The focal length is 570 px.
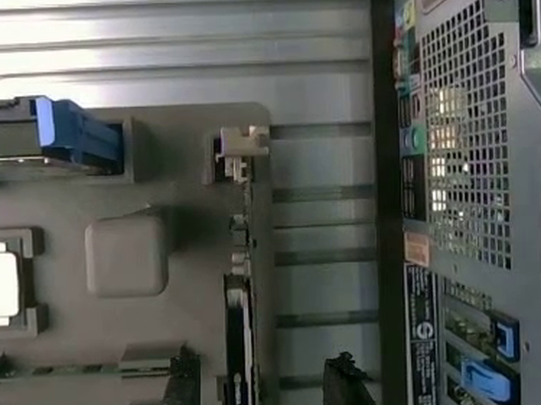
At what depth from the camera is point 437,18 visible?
0.281 m

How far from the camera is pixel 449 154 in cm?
28.0

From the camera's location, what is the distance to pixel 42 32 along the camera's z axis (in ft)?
1.128

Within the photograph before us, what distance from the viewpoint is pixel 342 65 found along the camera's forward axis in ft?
1.177

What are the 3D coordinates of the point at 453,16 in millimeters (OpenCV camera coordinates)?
(84, -86, 265)

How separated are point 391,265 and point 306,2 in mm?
172

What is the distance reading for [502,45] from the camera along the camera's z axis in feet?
0.735

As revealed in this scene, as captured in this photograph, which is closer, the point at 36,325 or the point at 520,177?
the point at 520,177

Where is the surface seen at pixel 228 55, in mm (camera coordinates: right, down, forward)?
(-26, -92, 353)

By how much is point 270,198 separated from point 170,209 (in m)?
0.062

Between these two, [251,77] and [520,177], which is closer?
[520,177]

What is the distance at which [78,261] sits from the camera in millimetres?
343

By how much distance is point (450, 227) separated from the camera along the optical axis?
0.280m

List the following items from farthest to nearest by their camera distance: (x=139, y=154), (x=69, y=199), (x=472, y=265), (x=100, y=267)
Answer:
(x=69, y=199)
(x=139, y=154)
(x=472, y=265)
(x=100, y=267)

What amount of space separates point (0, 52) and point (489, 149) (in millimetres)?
287

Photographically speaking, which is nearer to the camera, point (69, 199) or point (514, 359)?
point (514, 359)

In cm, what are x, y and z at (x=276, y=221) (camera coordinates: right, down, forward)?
(0.3, 1.2, 35.9)

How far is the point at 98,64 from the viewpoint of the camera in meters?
0.347

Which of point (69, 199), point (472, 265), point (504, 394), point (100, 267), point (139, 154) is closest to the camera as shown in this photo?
point (100, 267)

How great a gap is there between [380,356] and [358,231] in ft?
0.256

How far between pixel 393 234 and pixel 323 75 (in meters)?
0.107

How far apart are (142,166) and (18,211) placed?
83mm

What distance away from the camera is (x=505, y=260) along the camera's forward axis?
228mm
